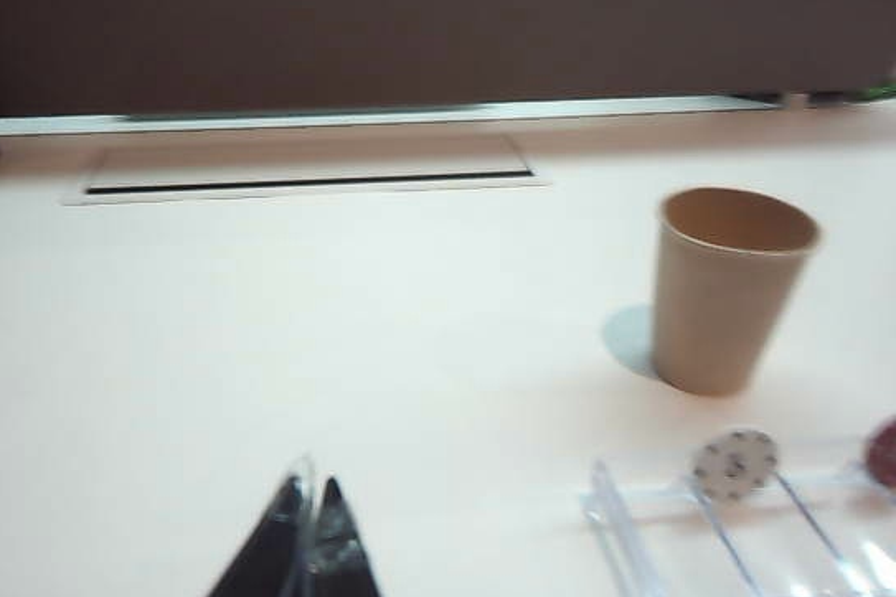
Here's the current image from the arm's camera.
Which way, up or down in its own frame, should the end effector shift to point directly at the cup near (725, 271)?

The gripper should go down.

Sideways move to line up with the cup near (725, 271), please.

From here, 6.6 in to the right.

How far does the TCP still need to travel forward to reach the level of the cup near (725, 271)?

Roughly 9.0 in ahead of the tips.

